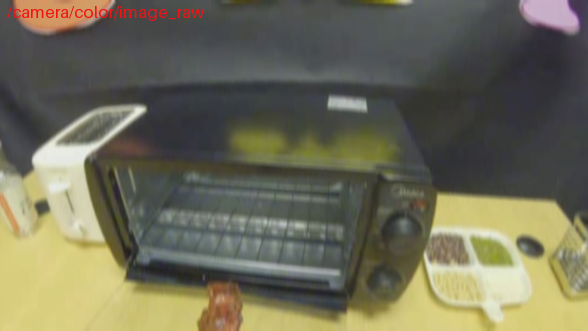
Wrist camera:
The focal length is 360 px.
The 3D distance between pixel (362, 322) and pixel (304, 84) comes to 0.461 m.
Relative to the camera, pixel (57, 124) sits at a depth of 0.673 m.
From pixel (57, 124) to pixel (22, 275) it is 0.435 m.
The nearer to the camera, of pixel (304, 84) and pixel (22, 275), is pixel (22, 275).
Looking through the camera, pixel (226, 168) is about 0.310 m away.
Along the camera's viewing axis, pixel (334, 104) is 0.463 m out.
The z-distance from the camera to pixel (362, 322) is 0.365 m.
